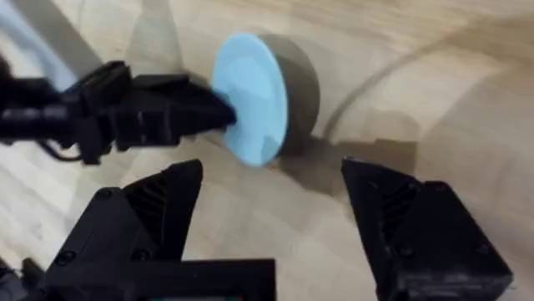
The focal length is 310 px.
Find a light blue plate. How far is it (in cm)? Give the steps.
Location: (247, 80)
Edges: (237, 34), (266, 162)
Size in the image = √((266 − 237)² + (162 − 34)²) = 131 px
Physical size ≈ 11.2 cm
Distance = focal length × physical size ÷ size in the image = 310 × 11.2 ÷ 131 = 26.5 cm
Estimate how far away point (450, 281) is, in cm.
10.0
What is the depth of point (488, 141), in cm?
21.3
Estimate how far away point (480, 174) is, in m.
0.22
